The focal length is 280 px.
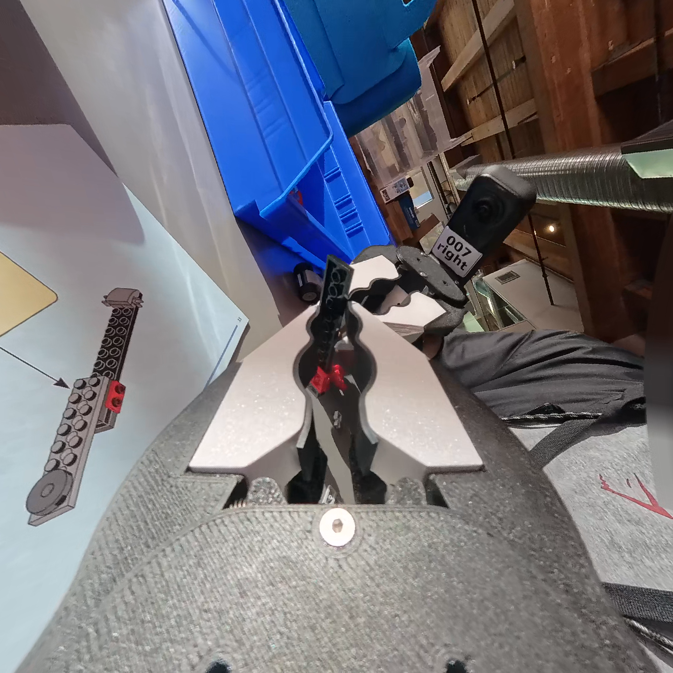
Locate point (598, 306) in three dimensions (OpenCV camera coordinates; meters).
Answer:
(3.512, -0.397, 3.785)

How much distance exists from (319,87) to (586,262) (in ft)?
14.740

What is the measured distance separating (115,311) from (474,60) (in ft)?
23.092

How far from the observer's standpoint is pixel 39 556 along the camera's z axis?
7.2 centimetres

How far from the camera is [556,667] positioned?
0.121ft

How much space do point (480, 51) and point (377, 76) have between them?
611.9 cm

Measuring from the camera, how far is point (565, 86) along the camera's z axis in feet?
9.151

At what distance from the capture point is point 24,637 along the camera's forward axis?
6.5cm

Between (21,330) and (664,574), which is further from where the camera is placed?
(664,574)

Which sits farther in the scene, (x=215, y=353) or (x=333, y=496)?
(x=333, y=496)

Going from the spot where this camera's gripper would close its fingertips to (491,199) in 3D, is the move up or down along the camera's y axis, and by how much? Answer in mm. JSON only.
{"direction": "up", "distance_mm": 83}

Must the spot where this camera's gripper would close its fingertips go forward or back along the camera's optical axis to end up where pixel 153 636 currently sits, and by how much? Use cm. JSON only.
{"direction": "back", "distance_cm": 11.3}

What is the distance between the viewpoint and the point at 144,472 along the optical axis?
0.063 metres

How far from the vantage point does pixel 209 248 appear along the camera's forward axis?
0.192m

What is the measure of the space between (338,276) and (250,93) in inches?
8.18

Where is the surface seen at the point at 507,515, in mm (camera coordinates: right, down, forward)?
(34, 35, 56)

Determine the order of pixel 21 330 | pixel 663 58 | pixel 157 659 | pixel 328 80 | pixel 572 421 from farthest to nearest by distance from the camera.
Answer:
pixel 663 58
pixel 328 80
pixel 572 421
pixel 21 330
pixel 157 659

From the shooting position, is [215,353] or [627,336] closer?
[215,353]

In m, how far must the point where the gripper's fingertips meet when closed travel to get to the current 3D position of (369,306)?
0.084

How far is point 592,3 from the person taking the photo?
2512mm

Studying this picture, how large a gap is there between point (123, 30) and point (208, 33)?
0.081 metres

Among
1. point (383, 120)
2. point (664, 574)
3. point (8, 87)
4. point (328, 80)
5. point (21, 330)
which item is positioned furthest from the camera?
point (383, 120)

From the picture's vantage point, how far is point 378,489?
0.269 m

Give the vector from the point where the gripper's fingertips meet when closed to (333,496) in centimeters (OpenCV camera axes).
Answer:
(-0.2, 13.1, 5.0)

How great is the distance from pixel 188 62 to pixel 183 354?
300 mm

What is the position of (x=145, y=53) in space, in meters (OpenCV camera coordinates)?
(-0.146, -0.217, 0.216)

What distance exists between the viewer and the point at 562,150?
3013 mm
